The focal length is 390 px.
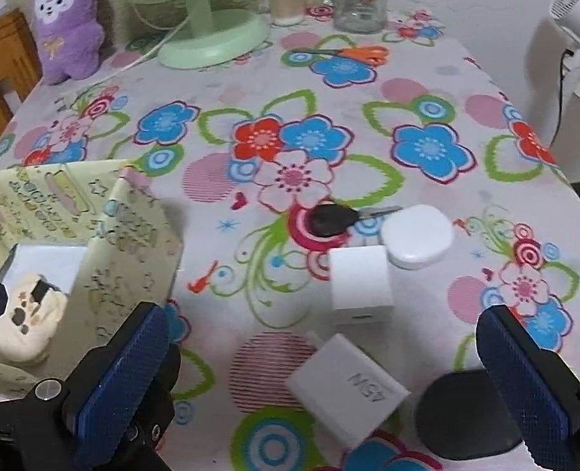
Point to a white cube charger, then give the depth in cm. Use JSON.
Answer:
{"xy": [360, 284], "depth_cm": 24.2}

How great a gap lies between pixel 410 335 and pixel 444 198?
0.124m

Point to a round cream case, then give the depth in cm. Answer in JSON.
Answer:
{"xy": [31, 316], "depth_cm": 26.0}

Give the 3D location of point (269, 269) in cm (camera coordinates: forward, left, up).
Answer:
(28.5, 1.5, -2.5)

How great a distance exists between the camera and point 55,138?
1.440 feet

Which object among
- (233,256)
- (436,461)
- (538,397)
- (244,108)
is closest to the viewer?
(538,397)

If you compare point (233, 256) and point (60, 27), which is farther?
point (60, 27)

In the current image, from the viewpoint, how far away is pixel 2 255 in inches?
11.66

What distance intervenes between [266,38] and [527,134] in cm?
38.1

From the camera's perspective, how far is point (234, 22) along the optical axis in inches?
20.45

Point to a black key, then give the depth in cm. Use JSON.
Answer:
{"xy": [331, 220], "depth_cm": 30.0}

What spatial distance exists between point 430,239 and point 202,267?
0.169 m

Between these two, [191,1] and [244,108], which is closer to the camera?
[244,108]

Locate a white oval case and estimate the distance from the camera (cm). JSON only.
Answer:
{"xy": [417, 237], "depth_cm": 26.5}

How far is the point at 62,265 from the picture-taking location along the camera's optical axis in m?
0.298

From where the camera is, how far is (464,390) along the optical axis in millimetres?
193

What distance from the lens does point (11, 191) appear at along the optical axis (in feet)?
0.833

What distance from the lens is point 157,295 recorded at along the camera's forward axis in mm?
257

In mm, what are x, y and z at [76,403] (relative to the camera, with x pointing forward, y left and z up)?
(69, 46, -36)

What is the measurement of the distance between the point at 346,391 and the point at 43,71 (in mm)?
655

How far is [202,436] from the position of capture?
0.217 metres
